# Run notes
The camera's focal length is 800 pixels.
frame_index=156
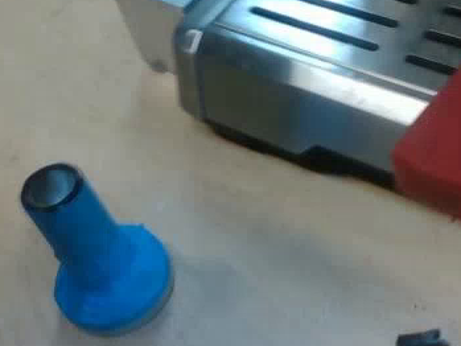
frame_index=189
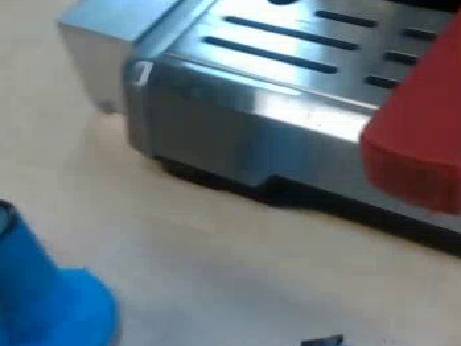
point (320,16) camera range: 34 centimeters.
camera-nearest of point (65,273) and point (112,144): Point (65,273).
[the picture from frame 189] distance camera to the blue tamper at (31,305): 29 centimeters.
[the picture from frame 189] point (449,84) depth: 15 centimeters.
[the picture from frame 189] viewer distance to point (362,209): 32 centimeters.
